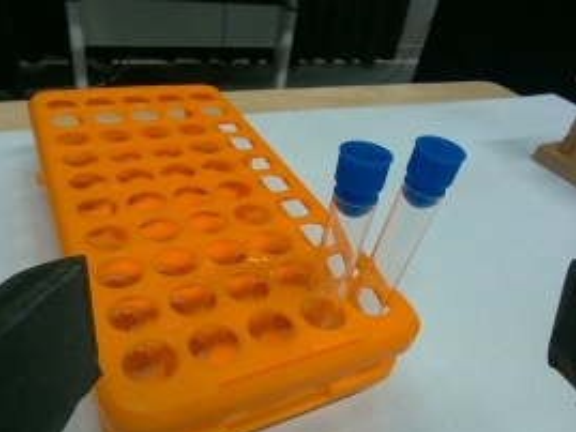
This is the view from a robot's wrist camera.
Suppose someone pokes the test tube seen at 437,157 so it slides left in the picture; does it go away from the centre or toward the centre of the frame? Toward the centre
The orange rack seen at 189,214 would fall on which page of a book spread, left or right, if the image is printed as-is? Left
